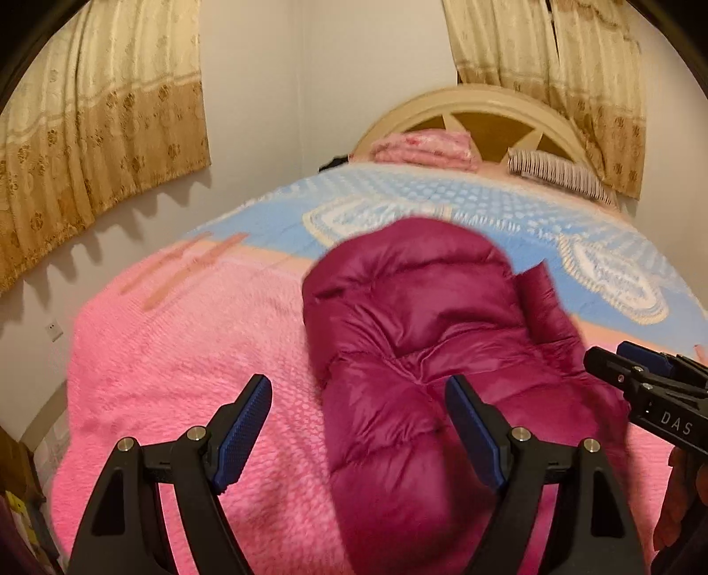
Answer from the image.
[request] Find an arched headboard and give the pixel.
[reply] [482, 105]
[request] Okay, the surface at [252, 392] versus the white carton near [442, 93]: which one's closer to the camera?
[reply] This photo doesn't show any white carton.
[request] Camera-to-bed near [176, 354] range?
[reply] Roughly 25.7cm
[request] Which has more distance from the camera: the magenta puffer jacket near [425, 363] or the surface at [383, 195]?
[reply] The surface at [383, 195]
